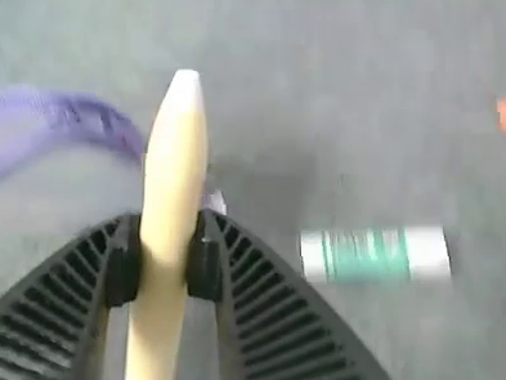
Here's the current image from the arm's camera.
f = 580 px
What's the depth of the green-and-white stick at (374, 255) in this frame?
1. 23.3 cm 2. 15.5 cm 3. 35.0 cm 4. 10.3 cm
3.
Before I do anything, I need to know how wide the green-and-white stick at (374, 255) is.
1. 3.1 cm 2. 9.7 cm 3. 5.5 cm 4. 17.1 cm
1.
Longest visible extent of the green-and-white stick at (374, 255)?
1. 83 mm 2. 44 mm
1.
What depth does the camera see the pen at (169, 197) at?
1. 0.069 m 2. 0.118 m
2.
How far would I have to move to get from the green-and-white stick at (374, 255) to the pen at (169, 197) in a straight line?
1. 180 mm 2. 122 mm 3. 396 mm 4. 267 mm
4.
